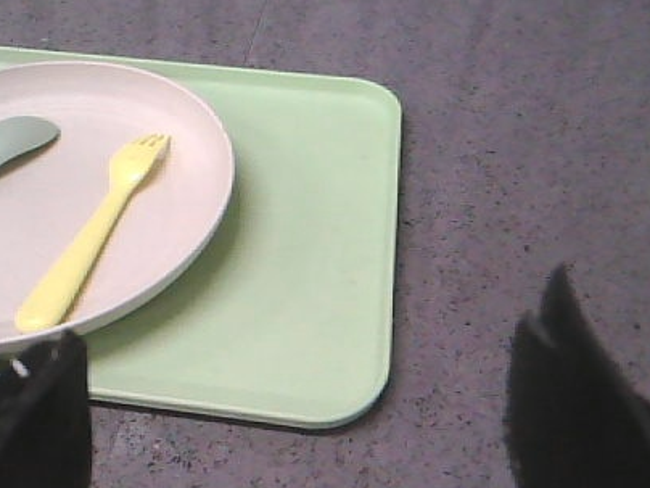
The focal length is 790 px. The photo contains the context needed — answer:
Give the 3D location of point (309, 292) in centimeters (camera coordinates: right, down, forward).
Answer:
(-0.8, 2.5, 41.0)

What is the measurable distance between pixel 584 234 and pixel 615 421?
0.386 metres

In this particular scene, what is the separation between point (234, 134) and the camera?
0.498m

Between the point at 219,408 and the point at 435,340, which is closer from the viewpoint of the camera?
the point at 219,408

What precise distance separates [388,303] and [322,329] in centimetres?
3.5

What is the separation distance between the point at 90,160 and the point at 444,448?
0.261 meters

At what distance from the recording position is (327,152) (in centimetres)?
49.1

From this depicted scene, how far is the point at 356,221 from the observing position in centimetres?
44.9

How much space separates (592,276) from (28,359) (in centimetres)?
37.7

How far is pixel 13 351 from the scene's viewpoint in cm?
35.0

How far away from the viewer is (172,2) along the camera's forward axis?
627mm

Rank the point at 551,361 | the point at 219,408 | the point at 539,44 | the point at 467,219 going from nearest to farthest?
1. the point at 551,361
2. the point at 219,408
3. the point at 467,219
4. the point at 539,44

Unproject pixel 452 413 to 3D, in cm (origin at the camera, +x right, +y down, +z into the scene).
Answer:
(5.7, 7.5, 37.0)

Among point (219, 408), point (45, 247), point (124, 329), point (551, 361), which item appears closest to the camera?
point (551, 361)

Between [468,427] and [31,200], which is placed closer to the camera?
[468,427]

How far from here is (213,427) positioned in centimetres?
35.6

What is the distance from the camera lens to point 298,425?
354 millimetres

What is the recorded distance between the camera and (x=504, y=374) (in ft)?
1.269

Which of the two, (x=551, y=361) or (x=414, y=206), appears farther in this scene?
(x=414, y=206)

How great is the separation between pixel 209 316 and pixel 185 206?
7.8 cm

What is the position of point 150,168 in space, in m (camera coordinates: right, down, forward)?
(-0.103, -0.045, 0.462)

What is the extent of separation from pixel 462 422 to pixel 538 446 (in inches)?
10.51

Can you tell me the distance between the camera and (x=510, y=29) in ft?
2.026
